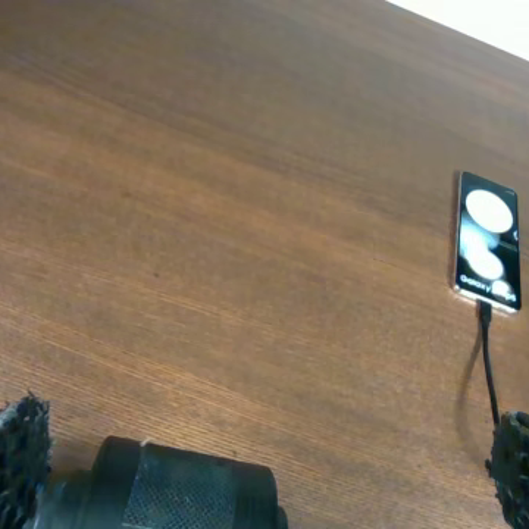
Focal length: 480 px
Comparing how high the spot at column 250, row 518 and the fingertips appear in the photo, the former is lower.
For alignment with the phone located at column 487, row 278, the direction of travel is right.
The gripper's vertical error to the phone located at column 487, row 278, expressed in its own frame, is 14.5 cm down.
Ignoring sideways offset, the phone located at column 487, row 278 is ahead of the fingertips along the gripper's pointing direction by 34.3 cm.
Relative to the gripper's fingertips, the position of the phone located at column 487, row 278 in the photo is higher.
